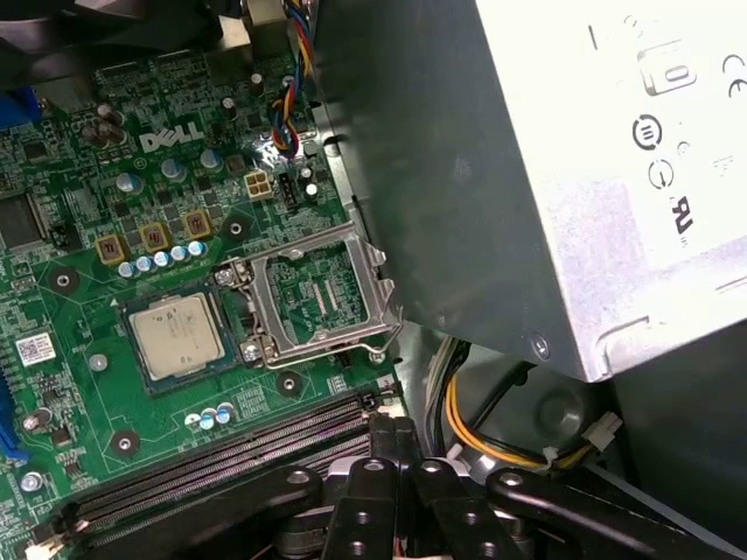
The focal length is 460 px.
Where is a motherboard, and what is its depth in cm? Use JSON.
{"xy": [193, 294], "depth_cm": 20.0}
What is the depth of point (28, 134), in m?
0.19
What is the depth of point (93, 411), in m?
0.20
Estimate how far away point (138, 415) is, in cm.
20.2
